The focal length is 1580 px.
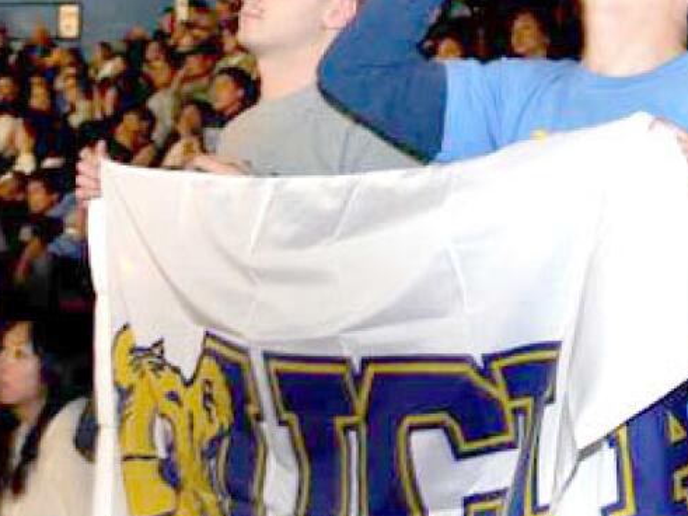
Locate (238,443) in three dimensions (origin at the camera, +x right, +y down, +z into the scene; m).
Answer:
(-0.14, 0.25, 2.16)

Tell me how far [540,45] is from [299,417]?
5787 millimetres

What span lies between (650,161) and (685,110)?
0.87ft

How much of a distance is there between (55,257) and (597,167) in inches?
183

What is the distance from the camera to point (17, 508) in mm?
3775

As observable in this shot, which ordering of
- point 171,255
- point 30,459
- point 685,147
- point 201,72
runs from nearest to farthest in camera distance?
point 685,147
point 171,255
point 30,459
point 201,72

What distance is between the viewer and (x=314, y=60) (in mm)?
2799

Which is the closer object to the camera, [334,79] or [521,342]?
[521,342]

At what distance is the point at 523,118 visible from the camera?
2.36m

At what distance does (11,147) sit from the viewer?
11.9 m

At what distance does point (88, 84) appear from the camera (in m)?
13.3

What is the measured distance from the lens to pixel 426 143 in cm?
242

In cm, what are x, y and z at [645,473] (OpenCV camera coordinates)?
(38, 27, 200)

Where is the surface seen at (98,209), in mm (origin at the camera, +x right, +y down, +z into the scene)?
(-393, -77, 2526)

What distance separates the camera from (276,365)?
212cm

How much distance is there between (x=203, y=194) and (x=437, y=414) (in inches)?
20.9

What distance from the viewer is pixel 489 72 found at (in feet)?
7.91

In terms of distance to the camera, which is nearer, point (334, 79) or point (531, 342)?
point (531, 342)

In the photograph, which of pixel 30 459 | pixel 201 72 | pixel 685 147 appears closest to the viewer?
pixel 685 147

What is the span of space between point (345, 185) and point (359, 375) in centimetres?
26

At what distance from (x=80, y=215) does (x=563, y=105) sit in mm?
916

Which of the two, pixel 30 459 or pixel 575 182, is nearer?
pixel 575 182

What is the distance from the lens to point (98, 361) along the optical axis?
247 cm
